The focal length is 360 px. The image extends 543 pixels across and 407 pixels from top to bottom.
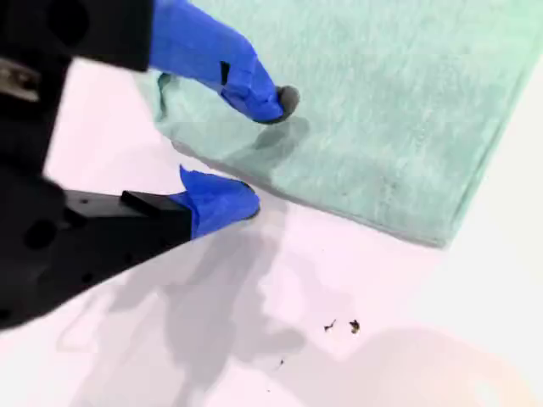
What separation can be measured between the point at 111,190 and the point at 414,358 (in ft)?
0.508

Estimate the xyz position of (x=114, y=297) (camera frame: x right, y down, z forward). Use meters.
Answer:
(-0.075, 0.047, 0.157)

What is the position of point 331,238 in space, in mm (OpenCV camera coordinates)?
(15, 17, 135)

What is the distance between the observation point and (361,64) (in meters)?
0.152

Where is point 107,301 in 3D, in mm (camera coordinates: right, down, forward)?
(-78, 49, 158)

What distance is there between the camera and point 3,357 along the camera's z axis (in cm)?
16.5

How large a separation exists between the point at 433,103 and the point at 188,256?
11.7 centimetres

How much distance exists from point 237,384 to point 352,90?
5.05 inches

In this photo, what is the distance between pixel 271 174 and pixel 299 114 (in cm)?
3.1

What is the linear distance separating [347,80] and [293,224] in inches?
2.74

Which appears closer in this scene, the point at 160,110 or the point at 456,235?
the point at 456,235

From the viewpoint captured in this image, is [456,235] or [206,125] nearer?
[456,235]

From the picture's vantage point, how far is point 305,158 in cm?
14.8

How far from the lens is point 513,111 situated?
0.128m

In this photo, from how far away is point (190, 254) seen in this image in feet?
0.499

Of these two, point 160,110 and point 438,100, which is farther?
point 160,110

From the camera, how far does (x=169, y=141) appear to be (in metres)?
0.183

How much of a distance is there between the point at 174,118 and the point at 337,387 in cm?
14.5

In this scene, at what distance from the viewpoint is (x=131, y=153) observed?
0.618ft

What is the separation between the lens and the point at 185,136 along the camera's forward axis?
0.177m

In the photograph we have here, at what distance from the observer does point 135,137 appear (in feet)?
0.630
